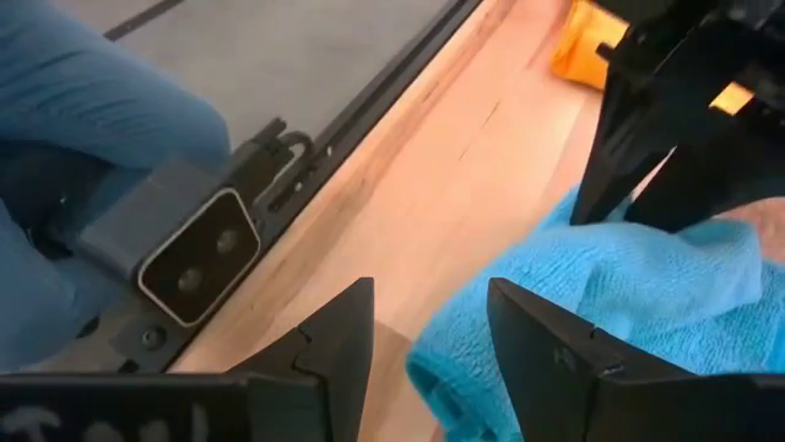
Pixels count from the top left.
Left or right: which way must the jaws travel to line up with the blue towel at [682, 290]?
Right, as far as I can tell.

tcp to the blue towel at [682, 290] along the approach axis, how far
It's 4.3 cm.

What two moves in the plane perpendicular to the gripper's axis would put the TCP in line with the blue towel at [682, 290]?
Move 10.6 cm right and 2.6 cm down.

